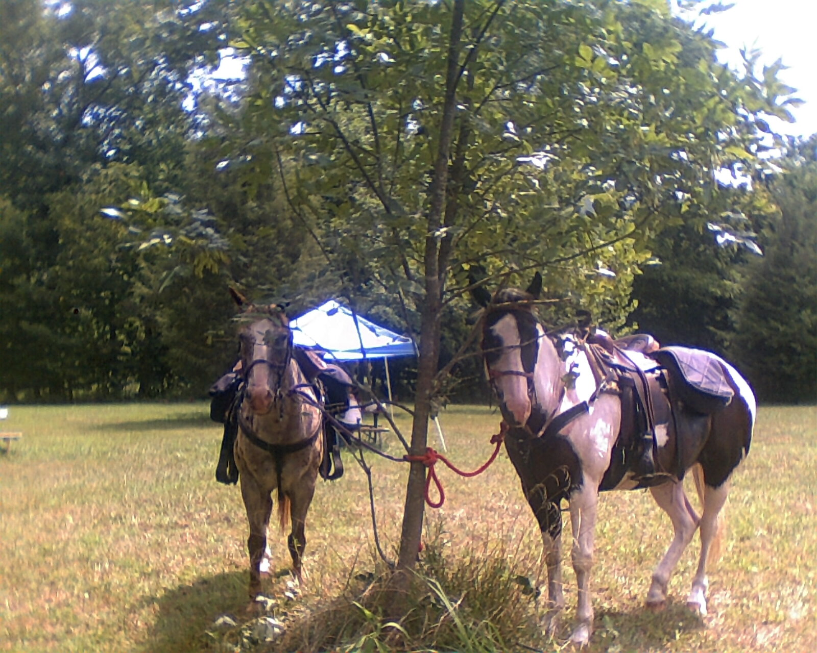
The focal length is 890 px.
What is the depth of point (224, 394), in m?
6.121
